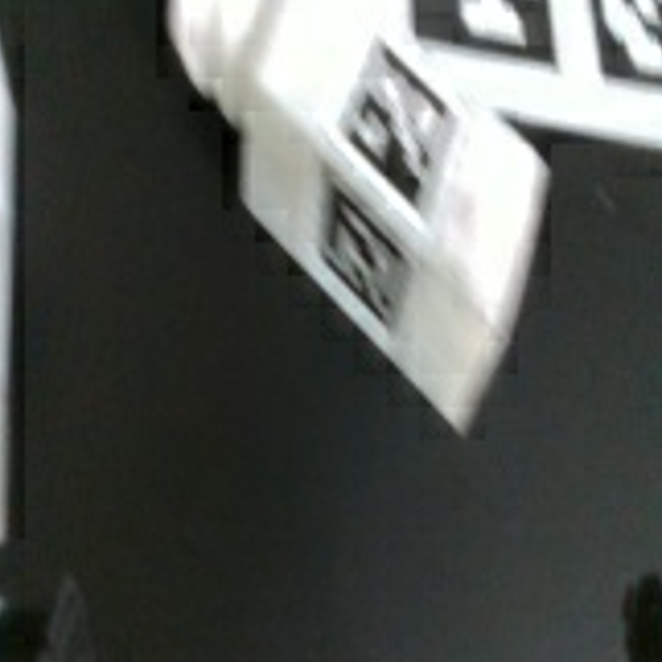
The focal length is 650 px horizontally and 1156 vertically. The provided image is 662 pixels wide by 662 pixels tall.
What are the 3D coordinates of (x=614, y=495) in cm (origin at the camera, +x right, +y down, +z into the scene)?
(7.2, 2.3, 16.6)

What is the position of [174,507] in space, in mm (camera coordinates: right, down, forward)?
(-35, 22, 146)

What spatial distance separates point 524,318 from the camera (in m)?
0.175

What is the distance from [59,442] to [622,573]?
0.135m

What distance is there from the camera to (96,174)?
0.540 feet

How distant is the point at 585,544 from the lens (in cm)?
16.2

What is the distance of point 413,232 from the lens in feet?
0.465

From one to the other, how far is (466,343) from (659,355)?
68 millimetres

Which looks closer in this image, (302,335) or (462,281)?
(462,281)

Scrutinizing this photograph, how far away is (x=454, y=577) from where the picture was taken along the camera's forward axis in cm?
15.4

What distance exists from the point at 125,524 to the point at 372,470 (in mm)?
57

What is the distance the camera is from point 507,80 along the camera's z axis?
0.196 metres

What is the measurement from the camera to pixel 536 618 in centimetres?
15.5

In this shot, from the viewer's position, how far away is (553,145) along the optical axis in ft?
0.631

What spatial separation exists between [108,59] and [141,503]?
7.2cm

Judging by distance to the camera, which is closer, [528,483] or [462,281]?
[462,281]

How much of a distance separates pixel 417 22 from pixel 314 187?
0.064m

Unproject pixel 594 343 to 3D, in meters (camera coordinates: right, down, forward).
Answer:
(0.071, 0.002, 0.177)

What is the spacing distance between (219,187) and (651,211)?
12.6cm

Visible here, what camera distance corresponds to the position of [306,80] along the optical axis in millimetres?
147
